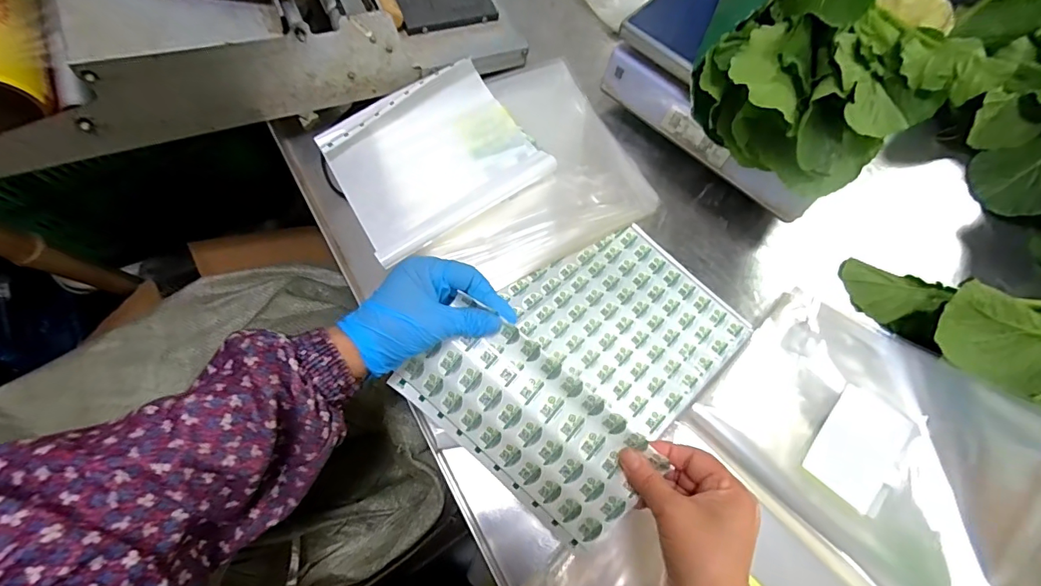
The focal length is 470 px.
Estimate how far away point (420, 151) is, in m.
0.517
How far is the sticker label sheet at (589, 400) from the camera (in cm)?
42.5
